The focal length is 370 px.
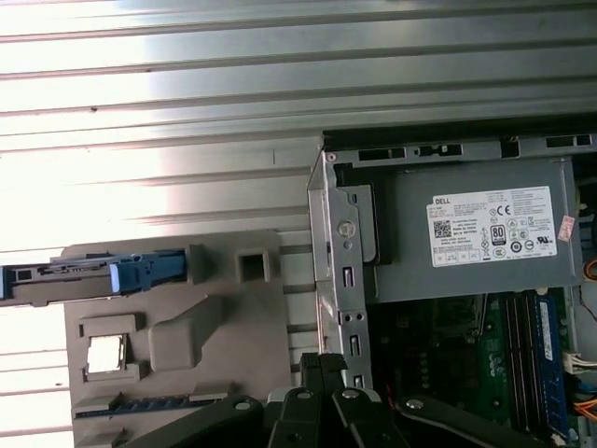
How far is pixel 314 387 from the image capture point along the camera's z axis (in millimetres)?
128

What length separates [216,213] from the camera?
0.378 meters

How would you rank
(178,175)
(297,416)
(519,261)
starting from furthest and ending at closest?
(178,175), (519,261), (297,416)

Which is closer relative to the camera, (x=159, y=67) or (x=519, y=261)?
(x=519, y=261)

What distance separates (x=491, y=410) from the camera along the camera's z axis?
0.359 m

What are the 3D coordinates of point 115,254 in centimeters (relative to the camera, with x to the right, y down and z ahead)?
(-18.2, 2.6, 37.0)

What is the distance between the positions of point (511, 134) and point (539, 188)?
3.9 cm

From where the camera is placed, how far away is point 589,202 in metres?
0.334

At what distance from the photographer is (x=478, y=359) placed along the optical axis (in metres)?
0.359

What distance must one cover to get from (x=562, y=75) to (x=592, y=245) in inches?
7.77

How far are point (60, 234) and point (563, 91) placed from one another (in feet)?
1.803

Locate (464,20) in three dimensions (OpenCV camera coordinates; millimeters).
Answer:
(180, -223, 393)

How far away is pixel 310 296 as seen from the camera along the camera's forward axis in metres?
0.376

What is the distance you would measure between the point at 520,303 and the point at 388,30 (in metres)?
0.310

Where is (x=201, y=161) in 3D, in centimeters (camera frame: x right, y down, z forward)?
(-9.7, -6.8, 38.0)

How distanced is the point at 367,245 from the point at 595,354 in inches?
13.19

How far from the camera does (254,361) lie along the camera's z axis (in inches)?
14.45

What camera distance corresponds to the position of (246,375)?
0.366m

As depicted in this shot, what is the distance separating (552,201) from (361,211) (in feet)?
0.398

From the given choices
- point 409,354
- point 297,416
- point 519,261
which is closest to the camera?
point 297,416

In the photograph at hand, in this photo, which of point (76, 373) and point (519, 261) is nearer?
point (519, 261)

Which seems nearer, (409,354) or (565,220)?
(565,220)

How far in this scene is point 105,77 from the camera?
1.254 feet
